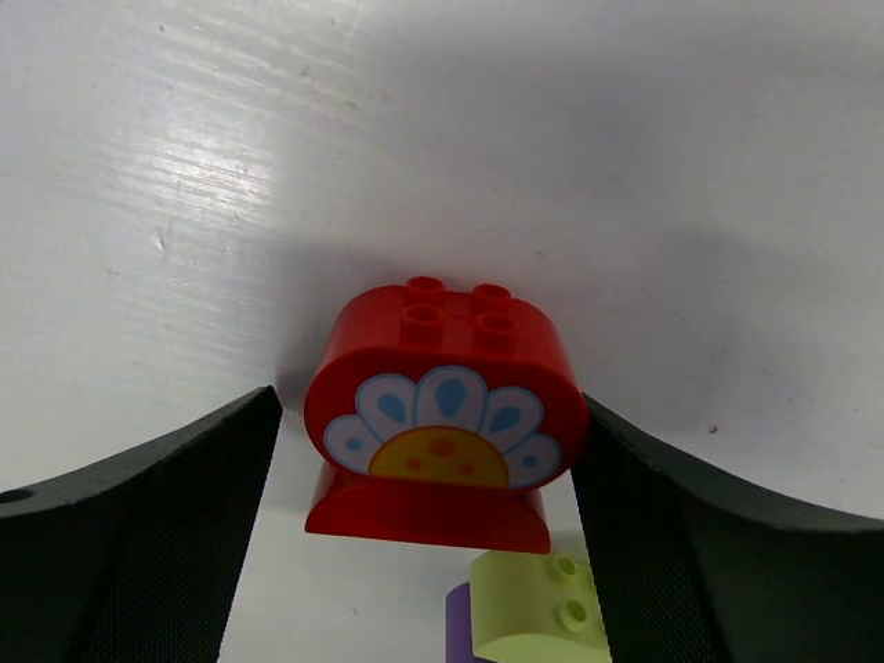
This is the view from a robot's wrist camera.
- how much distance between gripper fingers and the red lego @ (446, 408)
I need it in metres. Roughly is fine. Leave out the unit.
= 0.04
